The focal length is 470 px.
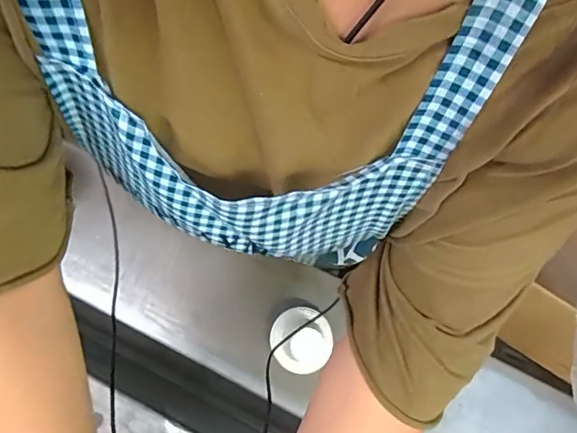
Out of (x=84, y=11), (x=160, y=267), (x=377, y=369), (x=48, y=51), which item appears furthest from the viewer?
(x=160, y=267)

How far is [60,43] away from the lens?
0.747 feet

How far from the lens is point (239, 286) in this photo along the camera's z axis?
792mm

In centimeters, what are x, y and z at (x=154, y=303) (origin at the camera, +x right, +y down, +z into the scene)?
(-21.9, 14.3, 77.2)

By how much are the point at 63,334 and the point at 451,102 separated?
29.8 cm

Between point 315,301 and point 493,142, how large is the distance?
57.0 centimetres

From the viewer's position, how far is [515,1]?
193mm

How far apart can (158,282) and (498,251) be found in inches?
23.57

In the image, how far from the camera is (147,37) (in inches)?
8.60

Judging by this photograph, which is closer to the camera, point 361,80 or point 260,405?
point 361,80

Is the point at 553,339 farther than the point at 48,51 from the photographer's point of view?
Yes

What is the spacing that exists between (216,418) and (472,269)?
0.635m

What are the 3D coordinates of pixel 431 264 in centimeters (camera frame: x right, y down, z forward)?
(9.9, 3.3, 32.8)

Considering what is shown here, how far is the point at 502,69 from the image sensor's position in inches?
8.36

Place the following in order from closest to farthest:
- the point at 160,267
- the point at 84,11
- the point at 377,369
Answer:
the point at 84,11
the point at 377,369
the point at 160,267

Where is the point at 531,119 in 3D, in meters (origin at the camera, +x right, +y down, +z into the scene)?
(0.115, -0.046, 0.224)

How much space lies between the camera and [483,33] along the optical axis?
0.670 ft

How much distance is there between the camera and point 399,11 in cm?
20.9

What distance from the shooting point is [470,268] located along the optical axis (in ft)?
1.015

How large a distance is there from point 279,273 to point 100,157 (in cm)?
50.4

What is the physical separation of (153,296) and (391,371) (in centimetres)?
50.4

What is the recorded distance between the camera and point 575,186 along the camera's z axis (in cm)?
24.1
